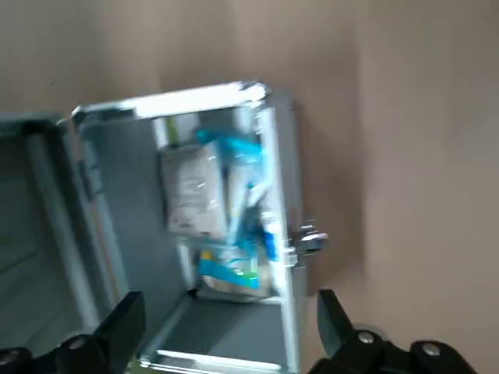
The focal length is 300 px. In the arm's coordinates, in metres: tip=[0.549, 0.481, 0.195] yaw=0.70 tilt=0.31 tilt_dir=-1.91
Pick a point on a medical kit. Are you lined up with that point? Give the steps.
Medical kit: pixel (277, 234)
Where the gripper would land: (288, 192)
Error right in the picture ≈ 0.008 m (measured parallel to the ground, though from here the point appears left of the landing spot)
Error up in the picture ≈ 0.002 m
Picture right, in the arm's axes = (cos(yaw), sin(yaw)) = (cos(0.70), sin(0.70)) = (0.765, 0.644)
Picture up, in the arm's axes = (-sin(yaw), cos(yaw)) = (-0.644, 0.765)
Move = error right · picture right + error up · picture up = 0.008 · (0.765, 0.644) + 0.002 · (-0.644, 0.765) = (0.005, 0.007) m
New position = tip + move = (0.549, 0.481) + (0.005, 0.007) = (0.554, 0.488) m
Length of the move = √(0.005² + 0.007²) = 0.009 m
Lined up (within 0.02 m)? 0.009 < 0.02, so yes
